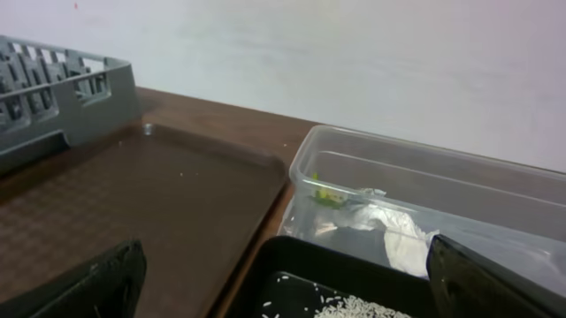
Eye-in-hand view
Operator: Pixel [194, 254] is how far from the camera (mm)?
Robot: 295 mm
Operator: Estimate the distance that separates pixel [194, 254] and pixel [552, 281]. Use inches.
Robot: 14.8 in
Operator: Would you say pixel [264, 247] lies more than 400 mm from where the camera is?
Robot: no
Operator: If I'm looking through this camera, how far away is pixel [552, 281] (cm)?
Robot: 29.9 cm
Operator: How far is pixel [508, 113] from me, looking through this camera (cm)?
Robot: 50.8 cm
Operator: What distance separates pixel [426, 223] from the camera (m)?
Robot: 0.274 m
